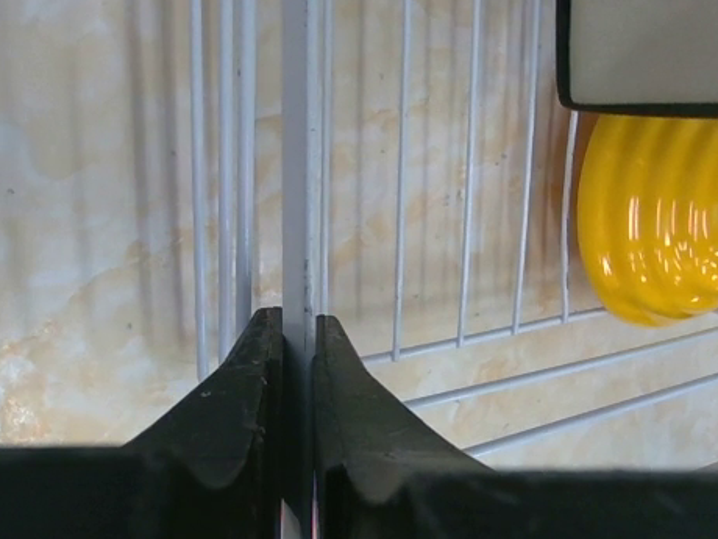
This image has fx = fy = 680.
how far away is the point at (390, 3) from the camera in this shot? 253 mm
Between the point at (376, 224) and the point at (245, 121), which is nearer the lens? the point at (245, 121)
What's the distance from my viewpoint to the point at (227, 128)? 227 mm
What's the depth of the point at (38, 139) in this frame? 195 mm
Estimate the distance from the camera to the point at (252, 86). 229 mm
